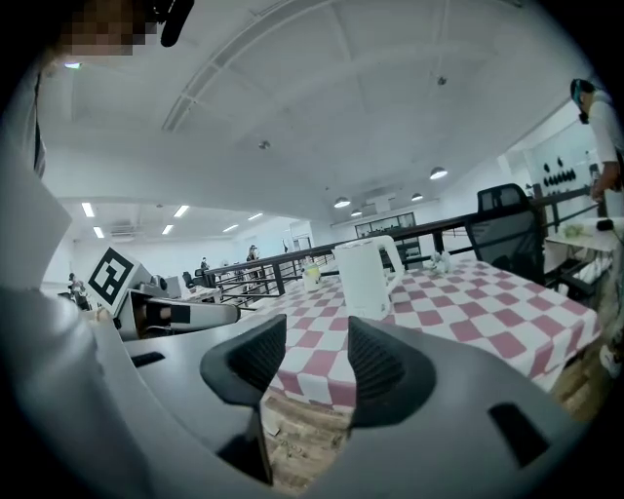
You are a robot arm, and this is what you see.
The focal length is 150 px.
What's the distance to point (328, 182) from the camera position? (in m) Format: JSON -> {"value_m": 5.03}
How much more remote from the camera is point (227, 140) than the kettle located at (367, 275)? (in m) Format: JSON -> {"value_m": 1.99}
